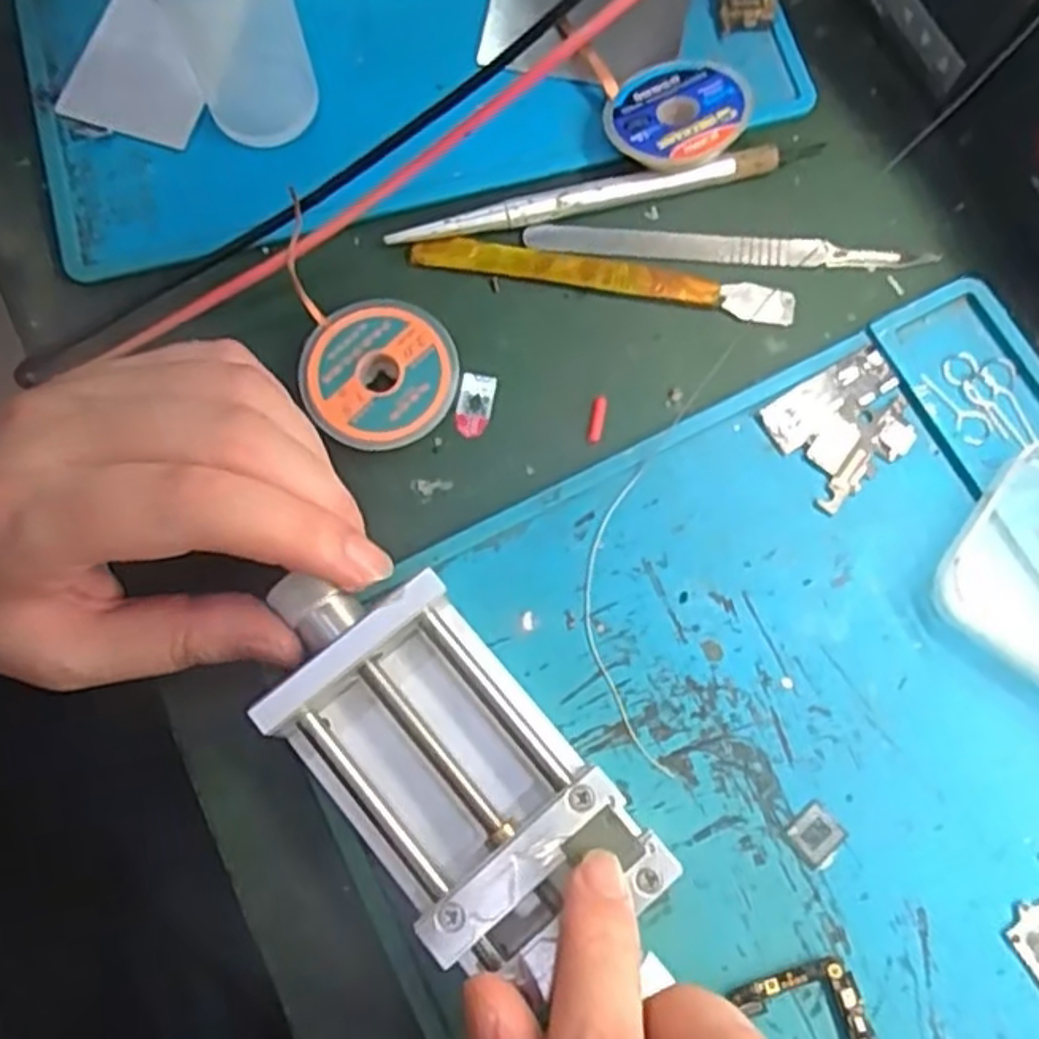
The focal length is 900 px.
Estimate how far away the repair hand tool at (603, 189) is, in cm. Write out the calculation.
Opposite edges: (383, 241), (822, 147)
True size across the line of sight: about 14.4 cm
Size in pixels = sqrt((822 - 383)^2 + (241 - 147)^2) = 449 px
Distance from the camera = focal length * true size / size in pixels = 900 * 14.4 / 449 = 28.9 cm
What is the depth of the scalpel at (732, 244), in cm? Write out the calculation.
Opposite edges: (523, 239), (936, 260)
True size across the line of sight: about 13.2 cm
Size in pixels = sqrt((936 - 523)^2 + (260 - 239)^2) = 414 px
Distance from the camera = focal length * true size / size in pixels = 900 * 13.2 / 414 = 28.7 cm
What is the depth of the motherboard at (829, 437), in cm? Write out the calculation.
Opposite edges: (779, 451), (893, 371)
True size across the line of sight: about 4.2 cm
Size in pixels = sqrt((893 - 779)^2 + (451 - 371)^2) = 139 px
Distance from the camera = focal length * true size / size in pixels = 900 * 4.2 / 139 = 27.2 cm
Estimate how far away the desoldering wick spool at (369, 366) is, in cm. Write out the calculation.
Opposite edges: (297, 375), (460, 375)
True size across the line of sight: about 4.9 cm
Size in pixels = 460 - 297 = 163 px
Distance from the camera = focal length * true size / size in pixels = 900 * 4.9 / 163 = 27.1 cm
